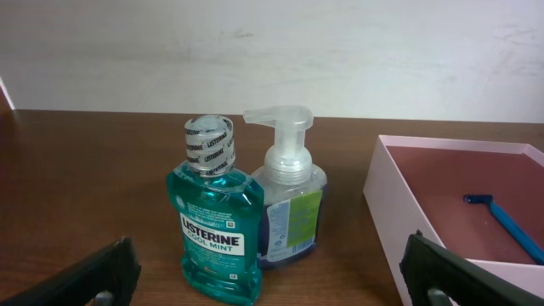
<question>how much further does the gripper need to advance to be level with the teal mouthwash bottle seen at 216,195</question>
<answer>0.08 m</answer>
<question>what's the forward distance to the pump soap bottle seen at 291,178 from the fingertips along the gripper's axis</question>
<answer>0.13 m</answer>
<question>To get my fingers lined up with the teal mouthwash bottle seen at 216,195, which way and how far do I move sideways?</question>
<answer>Left 0.04 m</answer>
<question>What forward advance puts the fingertips level with the box seen at 480,165?</question>
<answer>0.25 m</answer>
<question>Looking at the image, how far left or right of the fingertips is the box seen at 480,165?</question>
<answer>Right 0.27 m</answer>
<question>Operator check: the pump soap bottle seen at 291,178 left or right of TCP?</question>
<answer>Right</answer>
